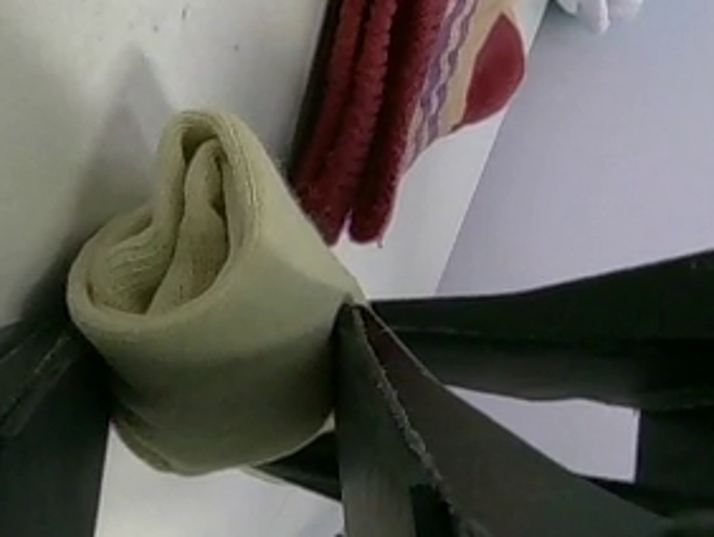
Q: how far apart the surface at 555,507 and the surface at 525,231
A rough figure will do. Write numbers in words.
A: Twenty-four inches
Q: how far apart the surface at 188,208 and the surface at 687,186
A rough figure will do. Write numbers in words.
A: Twenty-three inches
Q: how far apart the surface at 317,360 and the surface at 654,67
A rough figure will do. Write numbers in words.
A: Twenty-three inches
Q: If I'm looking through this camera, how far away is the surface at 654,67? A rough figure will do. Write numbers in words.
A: Twenty-seven inches
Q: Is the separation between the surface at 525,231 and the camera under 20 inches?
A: No
